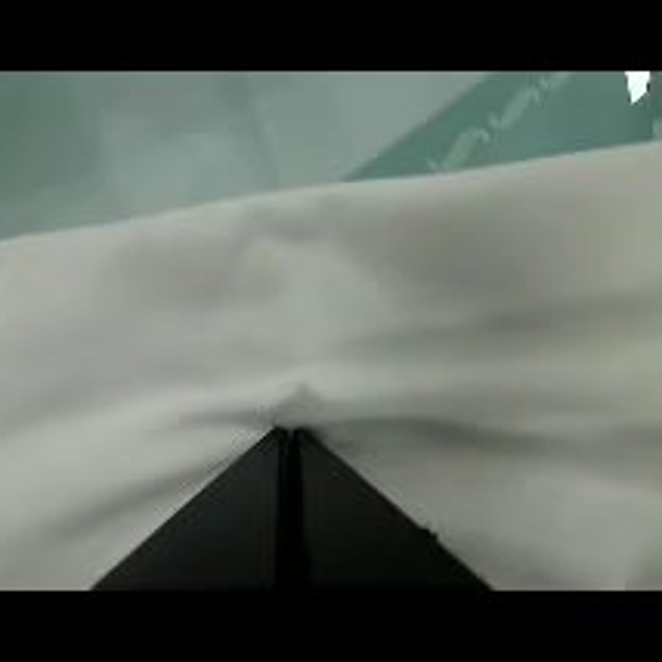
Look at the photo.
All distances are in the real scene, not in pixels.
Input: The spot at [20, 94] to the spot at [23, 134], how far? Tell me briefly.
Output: approx 0.9 cm
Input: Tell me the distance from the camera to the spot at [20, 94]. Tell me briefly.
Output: 17.8 cm or so.
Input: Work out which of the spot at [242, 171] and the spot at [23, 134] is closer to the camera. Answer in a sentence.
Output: The closer one is the spot at [23, 134].
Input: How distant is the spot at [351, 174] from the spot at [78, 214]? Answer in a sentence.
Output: My estimate is 9.5 cm.
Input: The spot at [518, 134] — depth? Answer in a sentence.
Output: The depth is 30.2 cm.
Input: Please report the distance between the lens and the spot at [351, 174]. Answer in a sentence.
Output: The depth is 24.8 cm.
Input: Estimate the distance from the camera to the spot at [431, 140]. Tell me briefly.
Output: Somewhere near 27.1 cm.
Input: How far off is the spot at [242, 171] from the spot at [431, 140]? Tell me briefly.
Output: Roughly 8.3 cm in a straight line.
